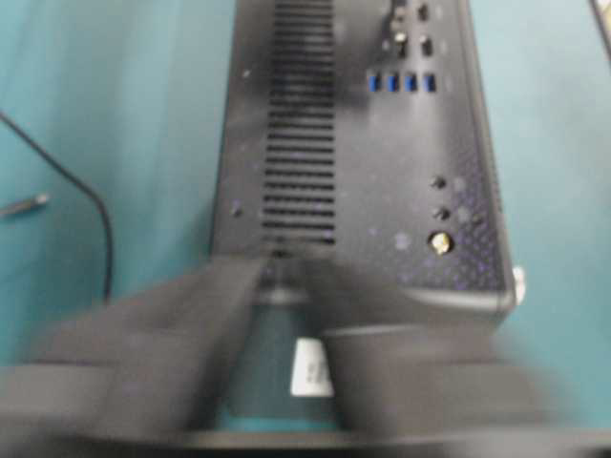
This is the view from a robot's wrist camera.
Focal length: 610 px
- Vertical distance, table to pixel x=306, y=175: 20 cm.
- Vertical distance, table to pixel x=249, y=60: 20 cm.
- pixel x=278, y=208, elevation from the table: 20 cm.
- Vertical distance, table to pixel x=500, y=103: 0 cm.
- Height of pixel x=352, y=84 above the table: 20 cm.
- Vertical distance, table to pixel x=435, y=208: 20 cm.
